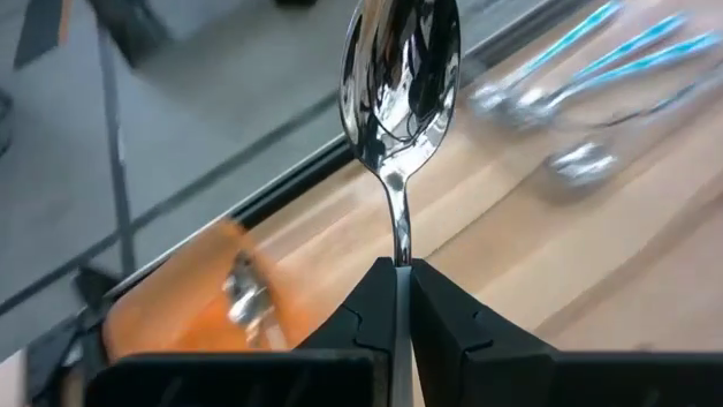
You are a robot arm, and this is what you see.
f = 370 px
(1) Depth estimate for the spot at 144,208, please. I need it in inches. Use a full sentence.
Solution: The camera sees the spot at 144,208 at a depth of 68.9 inches.
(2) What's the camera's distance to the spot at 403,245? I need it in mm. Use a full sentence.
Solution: From the viewpoint of this photo, the spot at 403,245 is 94 millimeters away.
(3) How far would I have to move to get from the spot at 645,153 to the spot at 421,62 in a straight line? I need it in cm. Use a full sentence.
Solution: Measured in 3D, the distance from the spot at 645,153 to the spot at 421,62 is 30.8 centimeters.
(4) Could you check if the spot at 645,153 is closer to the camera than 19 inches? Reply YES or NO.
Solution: YES.
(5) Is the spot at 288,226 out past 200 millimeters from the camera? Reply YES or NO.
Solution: YES.
